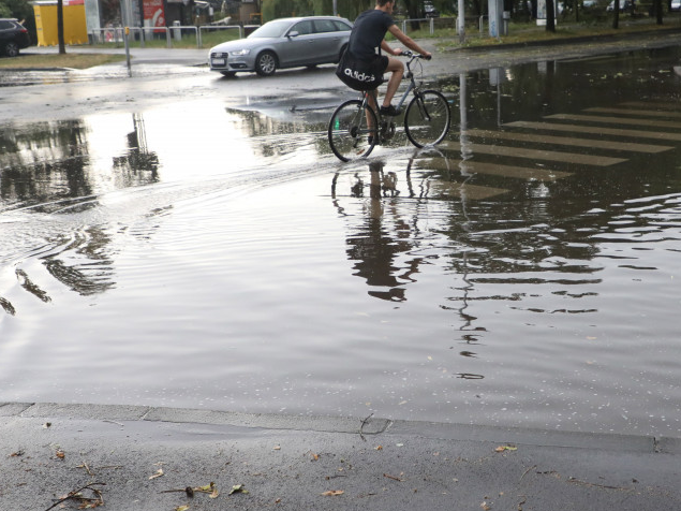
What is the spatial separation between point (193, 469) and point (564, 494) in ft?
4.74

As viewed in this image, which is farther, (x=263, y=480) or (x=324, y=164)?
(x=324, y=164)

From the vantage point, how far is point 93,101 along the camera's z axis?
69.7ft

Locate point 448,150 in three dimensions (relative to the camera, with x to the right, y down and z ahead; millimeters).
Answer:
(1385, -1336, 11955)

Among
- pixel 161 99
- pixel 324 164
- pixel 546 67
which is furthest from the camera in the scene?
pixel 546 67

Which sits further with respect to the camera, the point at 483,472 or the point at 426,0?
the point at 426,0

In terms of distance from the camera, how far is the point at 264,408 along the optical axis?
4.54 meters

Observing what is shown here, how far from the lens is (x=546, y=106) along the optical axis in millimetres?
16142

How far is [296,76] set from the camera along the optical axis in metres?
26.4

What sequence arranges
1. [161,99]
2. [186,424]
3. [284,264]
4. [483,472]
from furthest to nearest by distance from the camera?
1. [161,99]
2. [284,264]
3. [186,424]
4. [483,472]

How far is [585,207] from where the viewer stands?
8.32 m

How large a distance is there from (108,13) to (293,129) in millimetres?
43840

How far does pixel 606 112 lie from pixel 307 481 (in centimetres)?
1267

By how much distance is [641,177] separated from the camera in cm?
957

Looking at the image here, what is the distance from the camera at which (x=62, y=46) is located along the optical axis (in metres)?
42.2

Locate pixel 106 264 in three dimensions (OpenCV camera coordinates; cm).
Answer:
(-175, 6, 743)

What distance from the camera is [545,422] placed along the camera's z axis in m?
4.16

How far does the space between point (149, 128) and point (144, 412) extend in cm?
1206

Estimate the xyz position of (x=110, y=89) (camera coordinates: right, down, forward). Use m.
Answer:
(-5.73, -4.20, 24.42)

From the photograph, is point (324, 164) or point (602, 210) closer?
point (602, 210)

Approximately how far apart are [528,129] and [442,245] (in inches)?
259

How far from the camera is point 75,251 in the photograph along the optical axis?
789 centimetres

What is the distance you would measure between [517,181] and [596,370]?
5157 millimetres
